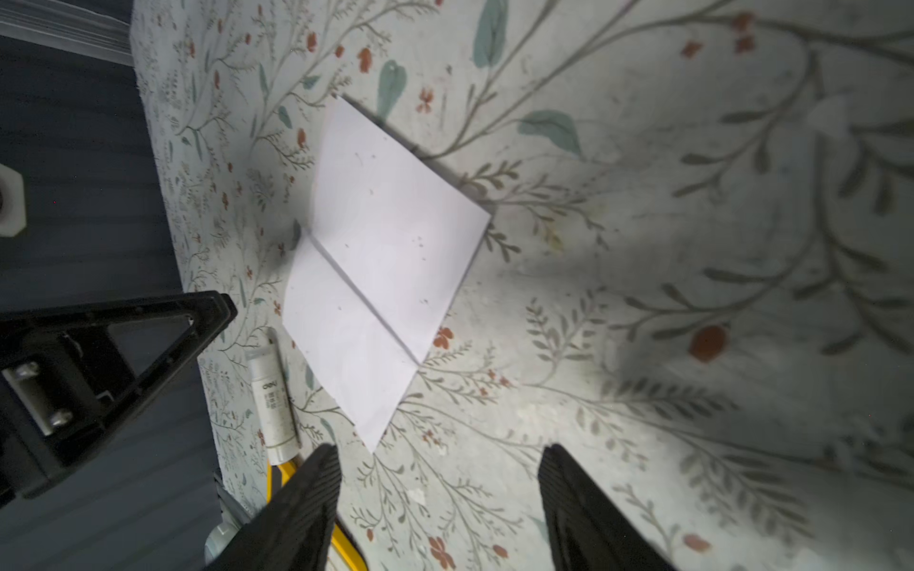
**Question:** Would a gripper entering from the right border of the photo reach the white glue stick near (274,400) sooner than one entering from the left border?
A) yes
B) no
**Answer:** B) no

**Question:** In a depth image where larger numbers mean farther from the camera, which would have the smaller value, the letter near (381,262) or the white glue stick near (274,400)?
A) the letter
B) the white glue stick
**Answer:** A) the letter

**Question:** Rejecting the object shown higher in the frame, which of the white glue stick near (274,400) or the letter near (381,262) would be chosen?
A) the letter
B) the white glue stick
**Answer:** B) the white glue stick

